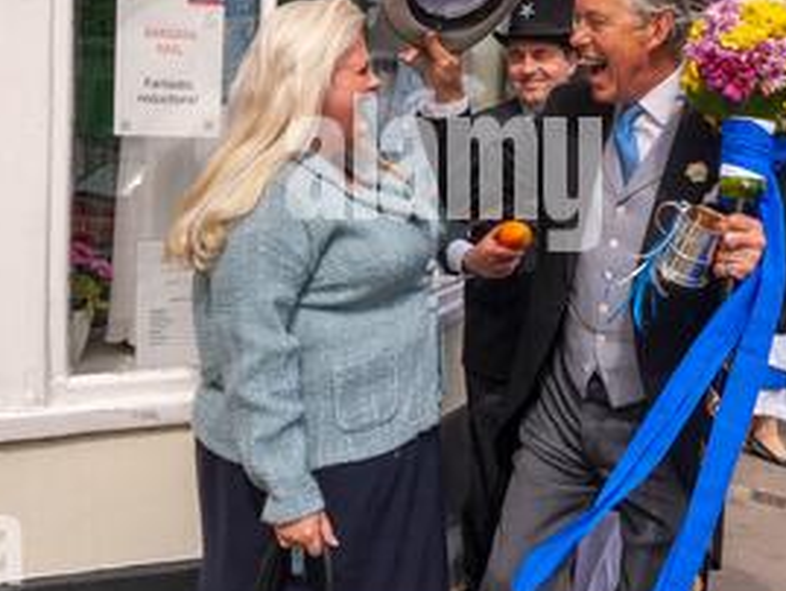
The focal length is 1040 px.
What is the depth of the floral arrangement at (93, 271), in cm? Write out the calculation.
Opposite edges: (87, 239), (85, 310)
True size ~ 20.1 cm
Apparent size = sqrt((87 - 85)**2 + (310 - 239)**2) = 71 px
Depth = focal length * true size / apparent size = 1040 * 20.1 / 71 = 294.4 cm
